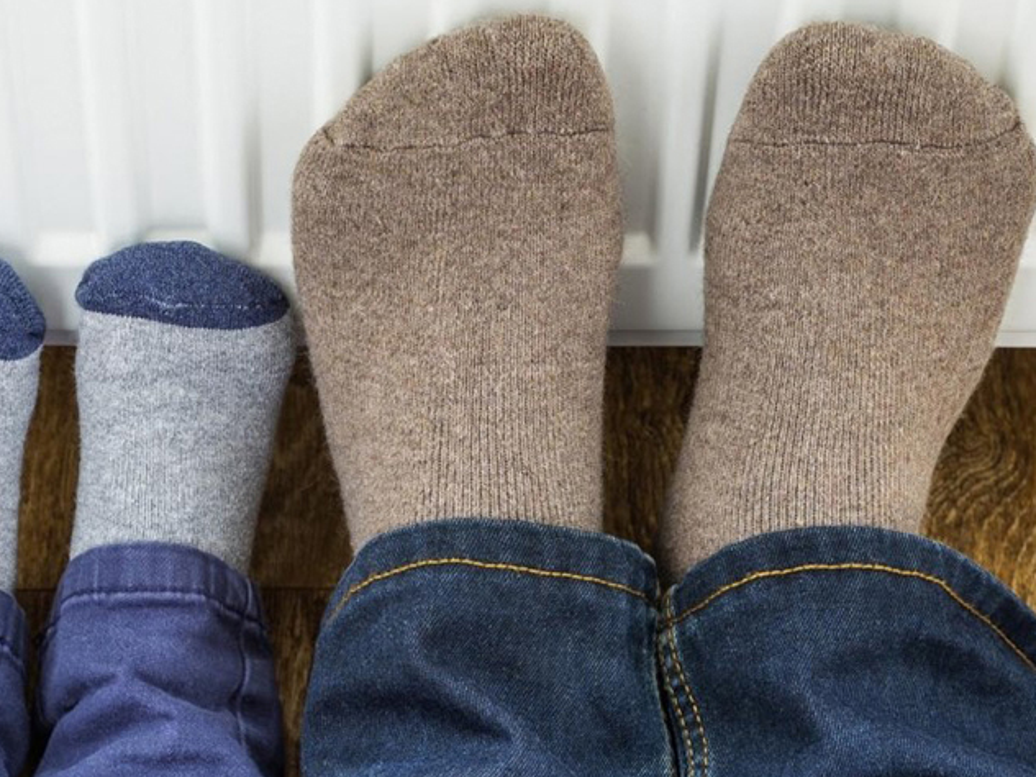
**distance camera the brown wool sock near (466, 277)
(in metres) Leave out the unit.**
0.823

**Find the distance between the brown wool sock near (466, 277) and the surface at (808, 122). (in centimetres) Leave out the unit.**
12.4

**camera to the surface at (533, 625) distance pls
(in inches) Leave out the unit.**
29.7

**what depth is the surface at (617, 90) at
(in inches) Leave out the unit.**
31.4

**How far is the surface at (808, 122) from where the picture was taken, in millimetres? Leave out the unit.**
800

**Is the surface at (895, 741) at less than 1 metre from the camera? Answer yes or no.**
Yes.

